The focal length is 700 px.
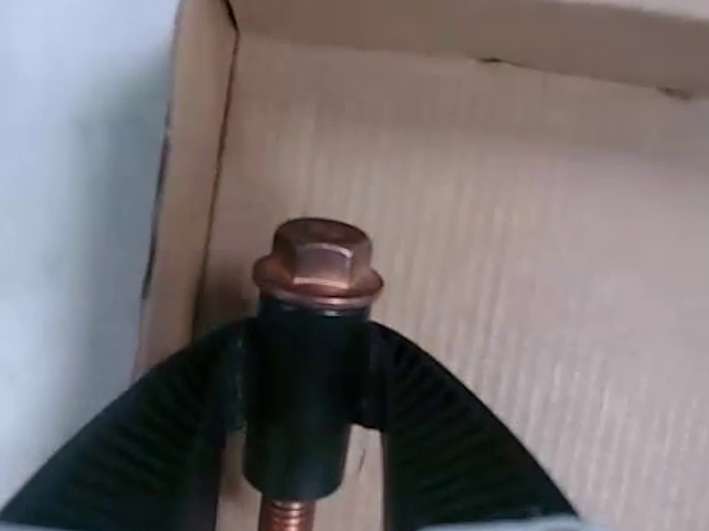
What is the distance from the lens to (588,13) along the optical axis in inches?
3.78

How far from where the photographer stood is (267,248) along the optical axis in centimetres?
14.3

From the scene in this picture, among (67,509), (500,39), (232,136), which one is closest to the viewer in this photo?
(67,509)

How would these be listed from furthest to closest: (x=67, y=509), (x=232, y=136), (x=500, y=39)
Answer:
(x=232, y=136), (x=500, y=39), (x=67, y=509)

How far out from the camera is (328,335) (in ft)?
0.374

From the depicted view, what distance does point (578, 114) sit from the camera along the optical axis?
0.457ft

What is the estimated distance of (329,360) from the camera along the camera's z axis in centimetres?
11.6

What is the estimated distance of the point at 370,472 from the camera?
0.150 m

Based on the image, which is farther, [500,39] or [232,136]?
[232,136]

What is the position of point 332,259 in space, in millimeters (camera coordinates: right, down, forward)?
(-4, -1, 113)

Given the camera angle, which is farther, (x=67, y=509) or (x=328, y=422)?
(x=328, y=422)

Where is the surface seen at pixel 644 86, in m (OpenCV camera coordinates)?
(0.057, -0.035, 0.138)

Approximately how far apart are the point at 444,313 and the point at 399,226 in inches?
0.79

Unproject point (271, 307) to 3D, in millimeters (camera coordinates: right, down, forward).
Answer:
(-13, 7, 114)

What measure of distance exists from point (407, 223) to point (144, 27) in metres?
0.064

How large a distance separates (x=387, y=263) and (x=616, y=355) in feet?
0.168

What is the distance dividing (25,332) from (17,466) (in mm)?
28

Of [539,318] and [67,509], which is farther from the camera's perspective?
[539,318]

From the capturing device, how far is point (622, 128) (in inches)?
5.52

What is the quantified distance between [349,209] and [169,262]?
0.131 feet

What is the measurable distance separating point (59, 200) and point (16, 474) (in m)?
0.057

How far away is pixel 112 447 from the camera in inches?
3.68

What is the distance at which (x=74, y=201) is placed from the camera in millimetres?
136
